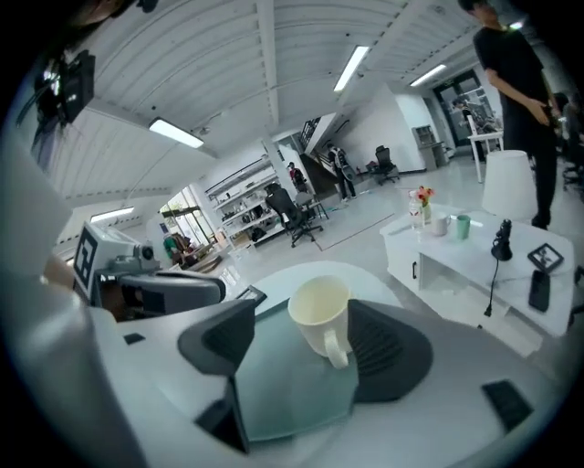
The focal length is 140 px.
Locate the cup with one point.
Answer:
[321,313]

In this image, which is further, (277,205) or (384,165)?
(384,165)

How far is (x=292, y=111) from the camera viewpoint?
296.5 centimetres

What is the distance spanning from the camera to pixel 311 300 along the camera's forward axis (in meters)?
0.167

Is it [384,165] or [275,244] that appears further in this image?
[384,165]

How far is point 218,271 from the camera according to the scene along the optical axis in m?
3.218

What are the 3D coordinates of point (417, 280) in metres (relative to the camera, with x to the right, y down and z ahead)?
(0.685, 0.274, 0.602)

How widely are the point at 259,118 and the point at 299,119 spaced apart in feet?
3.761

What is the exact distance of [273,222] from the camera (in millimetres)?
4193

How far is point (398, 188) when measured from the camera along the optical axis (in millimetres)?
2737

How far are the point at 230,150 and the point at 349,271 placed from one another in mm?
4211

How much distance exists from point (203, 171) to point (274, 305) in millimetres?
4486

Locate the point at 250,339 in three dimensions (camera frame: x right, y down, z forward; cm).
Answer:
(-3.2, 7.6, 7.9)

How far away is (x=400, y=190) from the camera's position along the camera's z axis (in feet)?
8.537

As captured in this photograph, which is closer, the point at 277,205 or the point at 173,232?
the point at 277,205

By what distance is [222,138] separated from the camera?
2.774 metres

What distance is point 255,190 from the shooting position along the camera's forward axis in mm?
3404

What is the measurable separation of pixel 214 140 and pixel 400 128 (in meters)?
4.961
